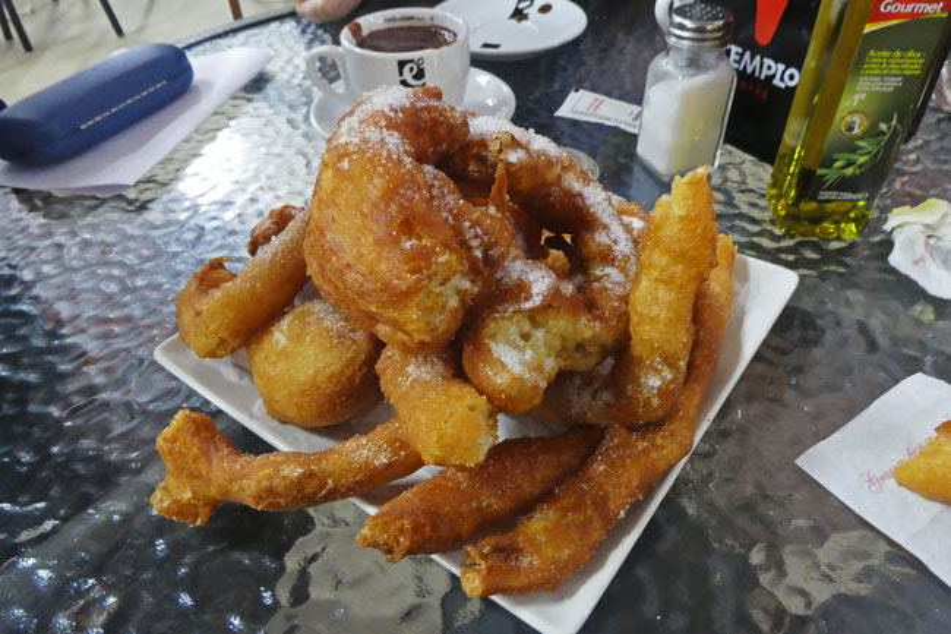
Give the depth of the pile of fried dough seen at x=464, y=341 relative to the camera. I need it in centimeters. Roughly 39.3cm
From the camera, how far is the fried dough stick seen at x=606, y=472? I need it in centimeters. Roughly 39.5cm
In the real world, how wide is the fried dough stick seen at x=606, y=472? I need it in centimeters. Roughly 2.4cm
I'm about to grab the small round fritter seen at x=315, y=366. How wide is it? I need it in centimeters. Roughly 6.0cm
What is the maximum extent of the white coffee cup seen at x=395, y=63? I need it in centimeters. Roughly 9.9cm
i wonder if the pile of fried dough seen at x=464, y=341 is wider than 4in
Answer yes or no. Yes
